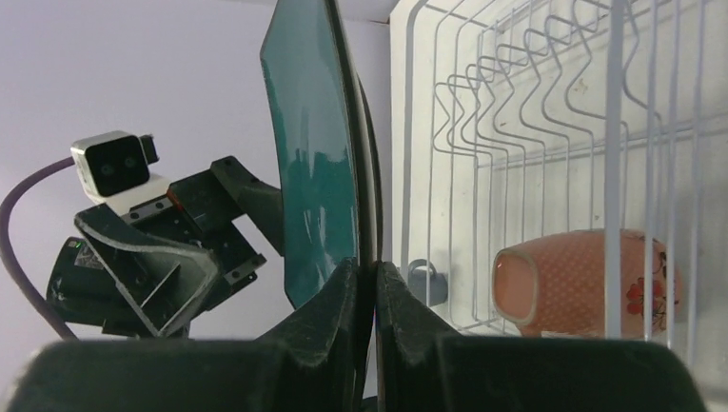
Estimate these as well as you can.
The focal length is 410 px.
closer one? the spot at pixel 619,34 / the spot at pixel 7,23
Format: JSON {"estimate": "spot at pixel 619,34"}
How far is the spot at pixel 113,52 to the spot at pixel 510,243 (mm)? Format: JSON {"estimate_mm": 798}
Estimate the distance from the camera to the spot at pixel 113,52. In mm, please. Format: JSON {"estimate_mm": 799}
what depth is the spot at pixel 514,262 at
In mm, please. Format: JSON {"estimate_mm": 272}
